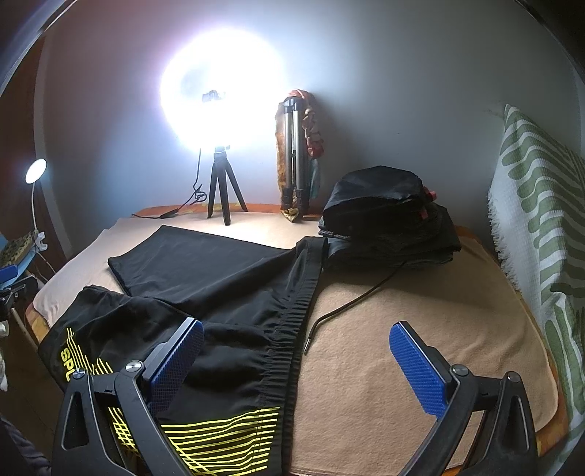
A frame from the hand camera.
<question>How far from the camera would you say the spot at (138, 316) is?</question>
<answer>25.0 cm.</answer>
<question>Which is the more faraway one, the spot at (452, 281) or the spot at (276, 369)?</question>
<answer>I think the spot at (452, 281).</answer>
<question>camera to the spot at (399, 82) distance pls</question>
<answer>About 38.8 cm.</answer>
